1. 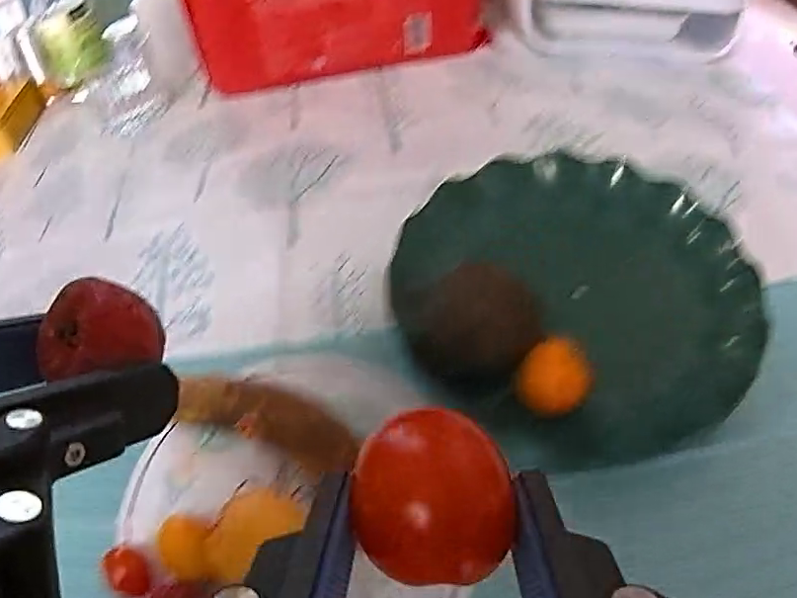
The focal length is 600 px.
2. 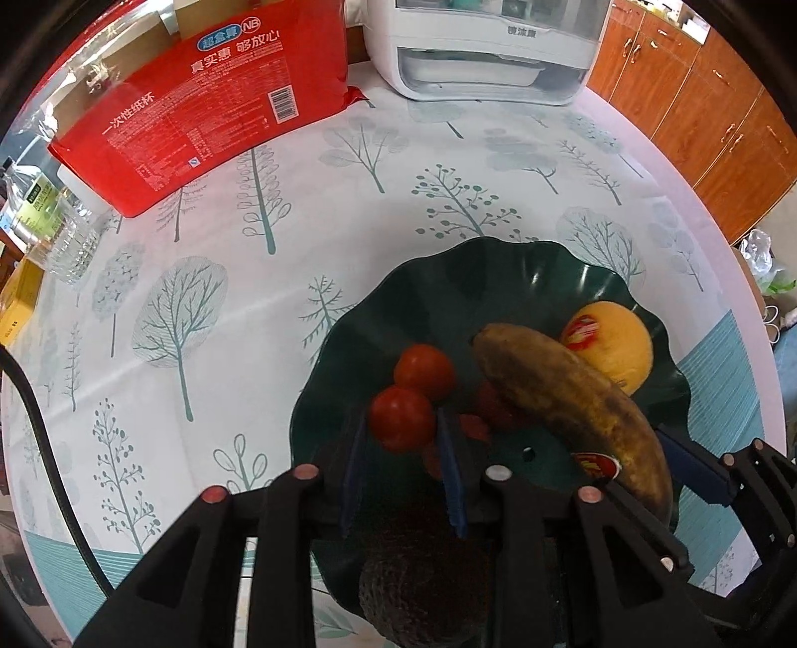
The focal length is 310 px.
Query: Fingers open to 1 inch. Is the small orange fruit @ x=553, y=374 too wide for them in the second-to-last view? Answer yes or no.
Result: Yes
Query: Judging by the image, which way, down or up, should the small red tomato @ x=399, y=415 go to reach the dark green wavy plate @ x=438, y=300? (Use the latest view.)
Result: Up
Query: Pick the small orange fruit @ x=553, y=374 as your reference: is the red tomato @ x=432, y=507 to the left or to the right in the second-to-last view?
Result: Left
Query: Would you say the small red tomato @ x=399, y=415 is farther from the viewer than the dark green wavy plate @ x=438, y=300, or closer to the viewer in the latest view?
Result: Closer
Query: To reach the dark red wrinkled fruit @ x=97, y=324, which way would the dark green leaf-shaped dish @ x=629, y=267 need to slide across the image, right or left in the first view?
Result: Left
